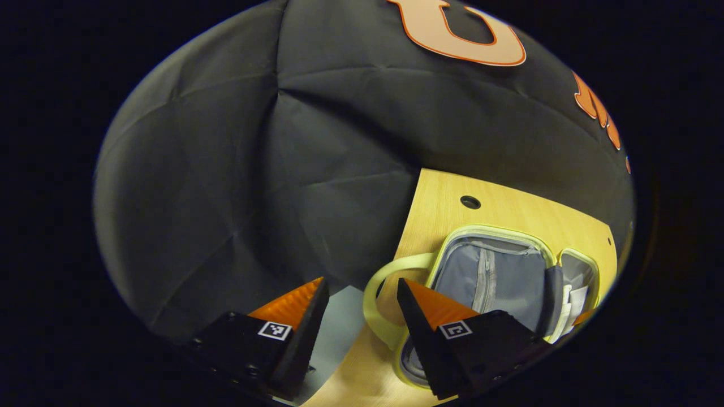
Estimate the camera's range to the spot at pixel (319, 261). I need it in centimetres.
63.5
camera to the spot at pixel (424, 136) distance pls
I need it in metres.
0.392
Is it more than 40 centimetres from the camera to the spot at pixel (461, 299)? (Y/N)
N
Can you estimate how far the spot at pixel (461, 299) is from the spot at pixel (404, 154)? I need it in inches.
16.3
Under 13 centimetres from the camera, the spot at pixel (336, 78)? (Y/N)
N
